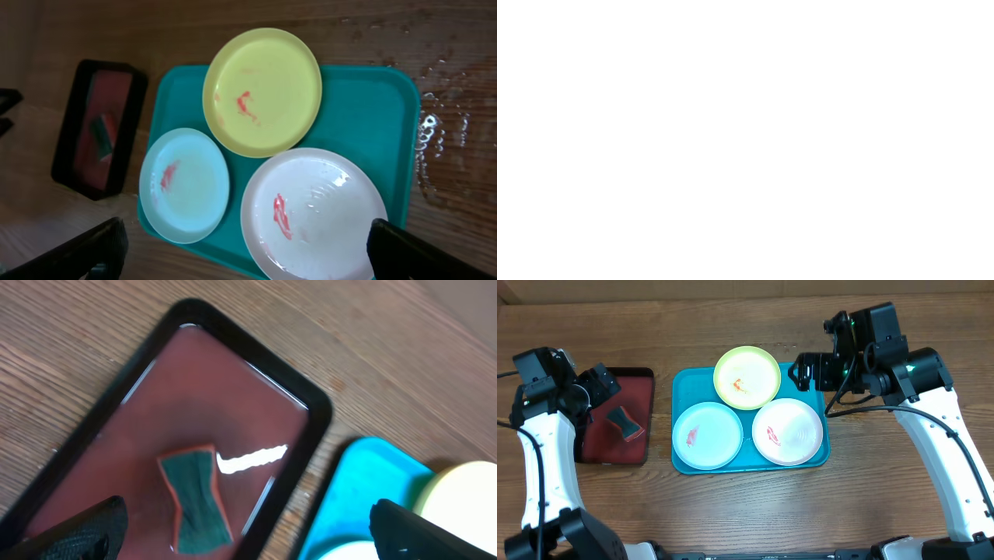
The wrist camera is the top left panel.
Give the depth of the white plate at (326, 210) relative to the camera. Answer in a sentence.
The distance between the camera and the white plate at (326, 210) comes out to 0.326m.
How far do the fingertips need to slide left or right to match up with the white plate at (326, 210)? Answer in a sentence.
For the fingers to line up with the white plate at (326, 210), the hand should shift 0.103m right.
